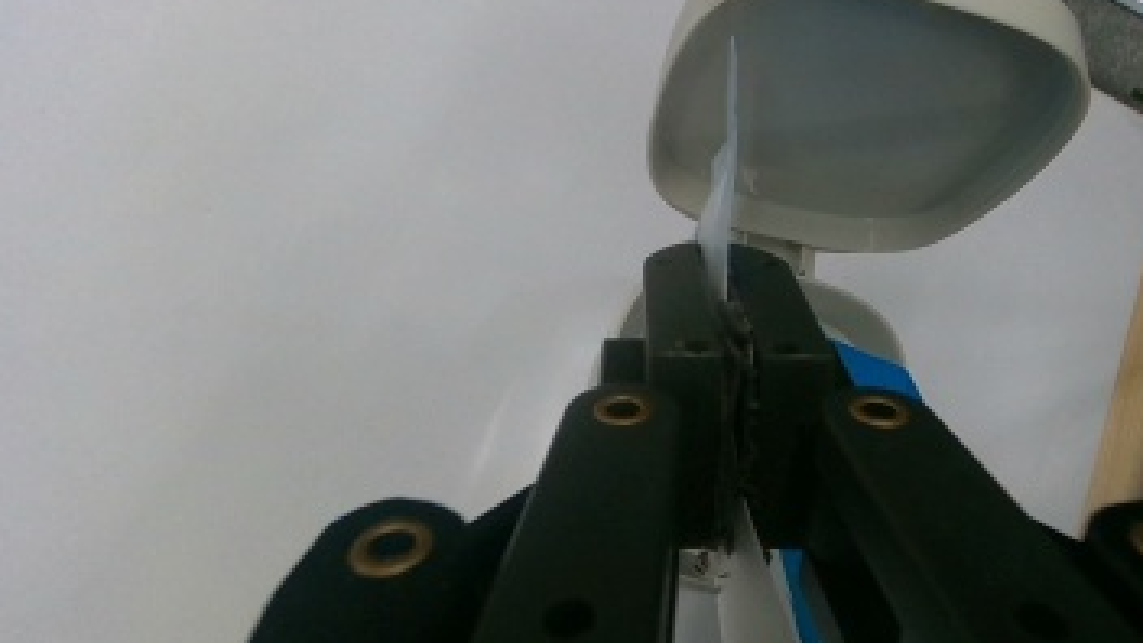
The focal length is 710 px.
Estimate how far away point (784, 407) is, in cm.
8.8
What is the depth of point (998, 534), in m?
0.061
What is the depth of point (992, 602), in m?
0.054
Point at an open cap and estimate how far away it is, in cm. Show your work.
Pixel: (881, 112)
Edges: (671, 48), (1064, 146)
Apparent size = sqrt((1064 - 671)^2 + (146 - 48)^2) = 405 px
Actual size ≈ 7.3 cm
Distance = focal length * actual size / apparent size = 710 * 7.3 / 405 = 12.8 cm
